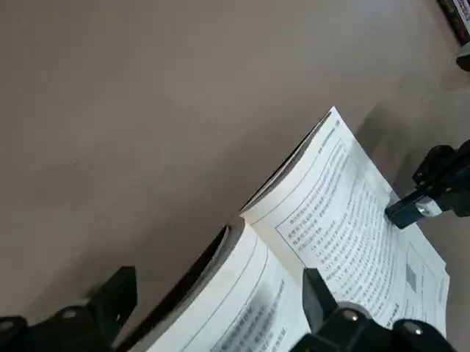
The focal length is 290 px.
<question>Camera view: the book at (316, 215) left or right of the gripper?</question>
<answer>right</answer>
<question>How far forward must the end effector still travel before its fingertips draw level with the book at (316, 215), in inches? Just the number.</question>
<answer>2.8</answer>
